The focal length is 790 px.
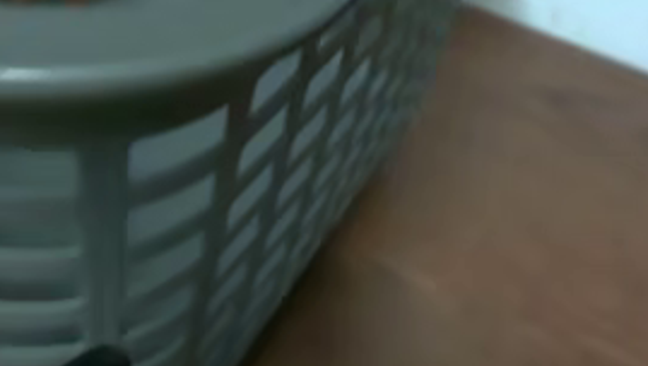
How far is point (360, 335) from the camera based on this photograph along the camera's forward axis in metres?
0.440

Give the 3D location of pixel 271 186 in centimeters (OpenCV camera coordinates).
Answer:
(-1.6, 0.1, 25.9)

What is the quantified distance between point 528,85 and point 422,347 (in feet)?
0.968

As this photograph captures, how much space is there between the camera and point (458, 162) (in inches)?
22.01

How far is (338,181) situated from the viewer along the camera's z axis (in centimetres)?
37.3

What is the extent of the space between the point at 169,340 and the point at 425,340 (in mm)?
223

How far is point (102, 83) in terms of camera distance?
0.385 ft

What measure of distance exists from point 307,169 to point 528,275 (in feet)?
0.814

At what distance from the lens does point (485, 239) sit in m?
0.507

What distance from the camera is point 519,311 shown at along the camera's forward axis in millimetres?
467

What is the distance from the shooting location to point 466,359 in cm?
43.7

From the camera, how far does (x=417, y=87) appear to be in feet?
1.494

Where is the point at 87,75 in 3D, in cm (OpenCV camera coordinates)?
(-3.3, -1.6, 11.7)

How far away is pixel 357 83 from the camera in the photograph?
0.295m

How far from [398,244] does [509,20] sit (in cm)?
32.5

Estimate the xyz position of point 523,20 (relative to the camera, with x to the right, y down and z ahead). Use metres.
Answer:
(0.190, -0.154, 0.717)
